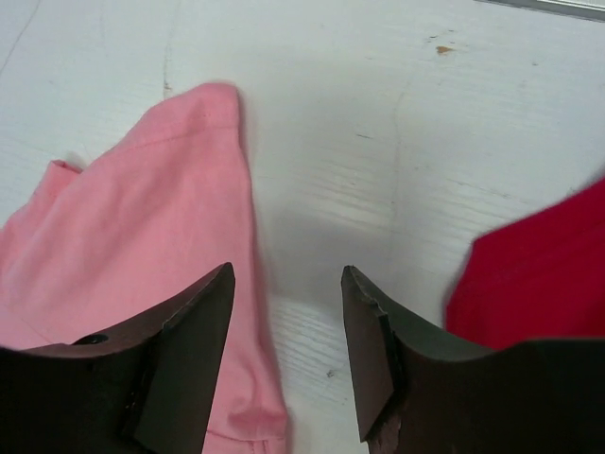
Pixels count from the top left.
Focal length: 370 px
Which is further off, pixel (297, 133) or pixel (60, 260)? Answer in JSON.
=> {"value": "pixel (60, 260)"}
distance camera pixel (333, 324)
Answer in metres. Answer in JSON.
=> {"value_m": 0.180}
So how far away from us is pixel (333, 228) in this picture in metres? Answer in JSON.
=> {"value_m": 0.175}
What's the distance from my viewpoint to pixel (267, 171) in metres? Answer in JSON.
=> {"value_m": 0.180}
